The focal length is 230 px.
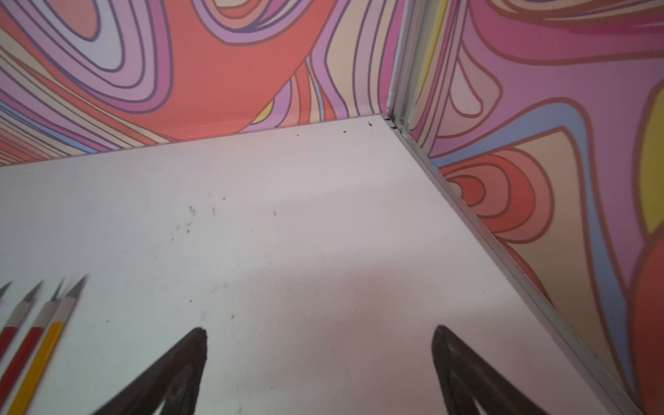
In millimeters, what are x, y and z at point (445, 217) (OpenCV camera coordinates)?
(145, 11, 269)

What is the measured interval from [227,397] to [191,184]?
0.24m

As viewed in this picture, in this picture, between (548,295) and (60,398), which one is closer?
(60,398)

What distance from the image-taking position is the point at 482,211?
285 mm

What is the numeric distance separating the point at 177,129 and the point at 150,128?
0.04 meters

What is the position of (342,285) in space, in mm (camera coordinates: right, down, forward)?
(20, 68, 217)

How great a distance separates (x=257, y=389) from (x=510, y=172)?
0.30 meters

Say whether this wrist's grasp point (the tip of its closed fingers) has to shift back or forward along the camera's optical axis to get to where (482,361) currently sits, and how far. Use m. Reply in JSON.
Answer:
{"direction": "back", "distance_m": 0.020}

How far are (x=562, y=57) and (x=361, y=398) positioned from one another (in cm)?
28.9

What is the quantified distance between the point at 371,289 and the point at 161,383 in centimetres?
17.5

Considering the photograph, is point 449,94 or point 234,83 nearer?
point 449,94

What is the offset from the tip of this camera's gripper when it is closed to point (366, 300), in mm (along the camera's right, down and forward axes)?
(40, 27, 112)

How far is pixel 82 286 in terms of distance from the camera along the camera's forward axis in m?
0.23

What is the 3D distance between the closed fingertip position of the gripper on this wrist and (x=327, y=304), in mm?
114

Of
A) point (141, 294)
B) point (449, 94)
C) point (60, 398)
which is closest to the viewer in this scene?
point (60, 398)

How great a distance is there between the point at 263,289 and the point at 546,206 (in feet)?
0.89

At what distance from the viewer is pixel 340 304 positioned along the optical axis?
0.673 feet

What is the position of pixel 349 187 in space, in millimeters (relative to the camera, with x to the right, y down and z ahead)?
(38, -24, 306)

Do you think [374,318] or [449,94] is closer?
[374,318]

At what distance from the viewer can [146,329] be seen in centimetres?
19.7

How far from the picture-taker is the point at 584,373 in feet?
0.57

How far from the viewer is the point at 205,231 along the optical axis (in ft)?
0.87

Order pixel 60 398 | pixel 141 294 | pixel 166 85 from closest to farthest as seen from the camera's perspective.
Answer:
pixel 60 398
pixel 141 294
pixel 166 85

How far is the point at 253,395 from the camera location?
165mm

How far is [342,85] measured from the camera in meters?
0.41

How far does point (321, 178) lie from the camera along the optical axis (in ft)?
1.05

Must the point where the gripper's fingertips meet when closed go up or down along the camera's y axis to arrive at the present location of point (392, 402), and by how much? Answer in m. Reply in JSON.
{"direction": "down", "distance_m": 0.074}
